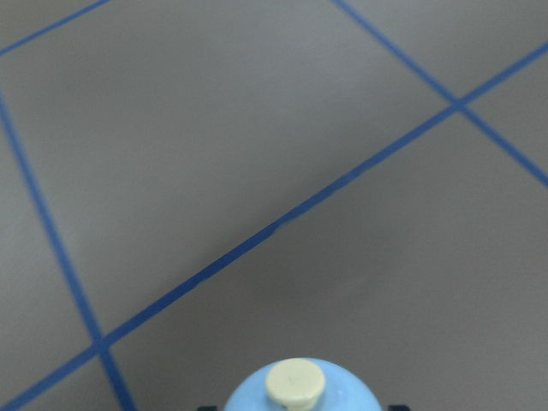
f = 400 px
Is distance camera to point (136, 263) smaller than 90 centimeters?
yes
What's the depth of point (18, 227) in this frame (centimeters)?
Maybe 38.6 centimeters.
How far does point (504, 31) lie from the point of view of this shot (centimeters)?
Depth: 44.7 centimeters.
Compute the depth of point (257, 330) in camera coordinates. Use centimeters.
About 33.0 centimeters from the camera.
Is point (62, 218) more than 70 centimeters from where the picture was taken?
no
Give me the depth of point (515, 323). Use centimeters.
Estimated at 31.5 centimeters.
